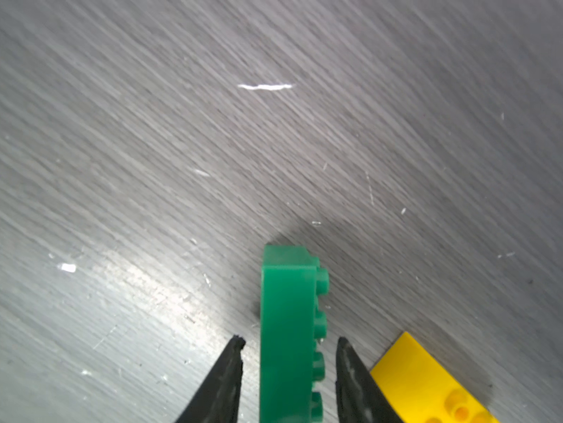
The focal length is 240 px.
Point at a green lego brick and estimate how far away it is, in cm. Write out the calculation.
Position in the image: (294, 325)
Edges: (260, 333), (325, 336)
Span in the image = sqrt((325 - 260)^2 + (336 - 333)^2) = 65 px
Physical span ≈ 2.2 cm
Depth = focal length * physical span / span in the image = 240 * 2.2 / 65 = 8.1 cm
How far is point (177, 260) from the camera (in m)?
0.11
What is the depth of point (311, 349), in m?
0.08
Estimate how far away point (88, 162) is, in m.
0.10
